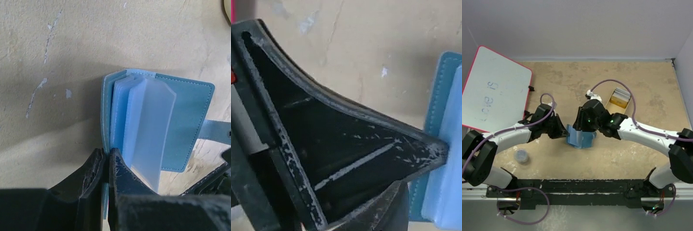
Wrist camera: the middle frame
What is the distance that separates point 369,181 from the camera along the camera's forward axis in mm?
189

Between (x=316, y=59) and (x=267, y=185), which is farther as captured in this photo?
(x=316, y=59)

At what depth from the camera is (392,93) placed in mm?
287

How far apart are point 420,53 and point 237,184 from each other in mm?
154

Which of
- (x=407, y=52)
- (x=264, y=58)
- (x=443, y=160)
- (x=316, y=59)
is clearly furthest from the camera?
(x=316, y=59)

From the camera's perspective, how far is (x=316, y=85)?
0.592ft

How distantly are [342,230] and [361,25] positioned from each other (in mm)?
224

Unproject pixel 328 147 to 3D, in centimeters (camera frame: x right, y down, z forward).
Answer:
(-0.7, 1.5, 18.3)

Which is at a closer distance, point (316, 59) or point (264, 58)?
point (264, 58)

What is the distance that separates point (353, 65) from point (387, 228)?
224mm

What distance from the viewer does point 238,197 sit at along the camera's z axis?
0.167 metres

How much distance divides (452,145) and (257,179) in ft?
0.319

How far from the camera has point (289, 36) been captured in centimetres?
35.5

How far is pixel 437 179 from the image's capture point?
20.6cm

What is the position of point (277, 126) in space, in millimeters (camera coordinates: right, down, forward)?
(-27, 5, 170)

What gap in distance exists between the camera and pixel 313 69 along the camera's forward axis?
0.341 meters

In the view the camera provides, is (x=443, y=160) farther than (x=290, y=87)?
Yes

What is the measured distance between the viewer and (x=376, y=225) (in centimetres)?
9.6

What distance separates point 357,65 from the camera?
307 mm

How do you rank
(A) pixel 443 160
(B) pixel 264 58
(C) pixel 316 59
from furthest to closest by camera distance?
(C) pixel 316 59 > (A) pixel 443 160 > (B) pixel 264 58

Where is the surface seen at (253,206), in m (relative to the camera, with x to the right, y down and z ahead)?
(-0.036, 0.038, 0.168)

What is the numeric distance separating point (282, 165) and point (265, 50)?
0.156 ft
